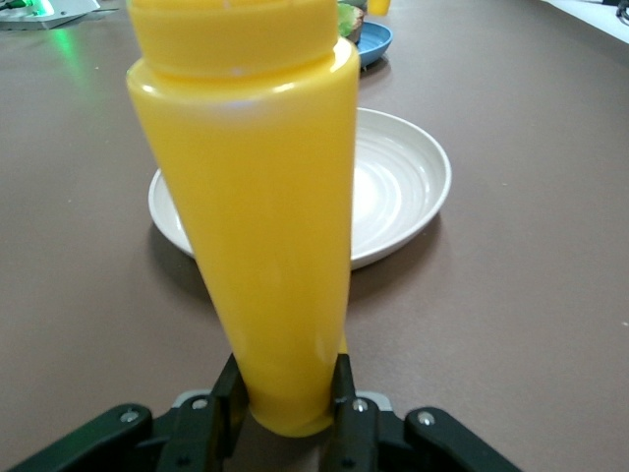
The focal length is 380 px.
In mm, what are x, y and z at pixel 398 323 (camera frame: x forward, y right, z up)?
(190, 41, -43)

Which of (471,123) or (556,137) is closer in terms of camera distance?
(556,137)

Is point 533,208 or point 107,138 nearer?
point 533,208

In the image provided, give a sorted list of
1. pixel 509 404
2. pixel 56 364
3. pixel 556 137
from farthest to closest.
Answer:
pixel 556 137 → pixel 56 364 → pixel 509 404

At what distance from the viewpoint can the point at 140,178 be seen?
0.313 meters

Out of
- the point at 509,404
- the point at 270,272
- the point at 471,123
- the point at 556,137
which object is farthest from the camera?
the point at 471,123

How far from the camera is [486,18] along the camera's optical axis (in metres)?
0.650

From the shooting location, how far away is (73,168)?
332 millimetres

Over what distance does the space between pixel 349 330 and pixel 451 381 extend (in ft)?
0.168

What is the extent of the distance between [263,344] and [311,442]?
74 millimetres

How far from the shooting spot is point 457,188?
0.898 ft

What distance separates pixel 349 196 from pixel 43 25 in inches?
38.90

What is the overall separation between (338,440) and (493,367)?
104 millimetres

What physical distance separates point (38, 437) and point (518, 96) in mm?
460

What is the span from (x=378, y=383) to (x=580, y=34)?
0.629 metres

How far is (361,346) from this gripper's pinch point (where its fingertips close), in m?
0.037

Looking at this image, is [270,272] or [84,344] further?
[84,344]

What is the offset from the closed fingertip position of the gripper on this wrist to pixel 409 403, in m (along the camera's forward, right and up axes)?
(-0.005, 0.049, -0.010)

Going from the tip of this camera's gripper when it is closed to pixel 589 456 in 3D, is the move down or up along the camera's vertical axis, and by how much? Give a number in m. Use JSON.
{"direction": "down", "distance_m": 0.021}

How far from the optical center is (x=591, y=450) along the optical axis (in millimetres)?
141

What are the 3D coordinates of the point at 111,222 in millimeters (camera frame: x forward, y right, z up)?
(269, -146, 11)

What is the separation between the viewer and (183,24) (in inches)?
2.18

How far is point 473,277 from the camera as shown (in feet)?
0.684

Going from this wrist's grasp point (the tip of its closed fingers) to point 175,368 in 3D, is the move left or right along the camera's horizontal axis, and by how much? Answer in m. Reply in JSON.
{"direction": "left", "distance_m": 0.056}

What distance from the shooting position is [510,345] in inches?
6.93

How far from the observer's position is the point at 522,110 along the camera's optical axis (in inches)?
14.36

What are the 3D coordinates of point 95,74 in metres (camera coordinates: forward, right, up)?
(0.533, -0.313, 0.231)
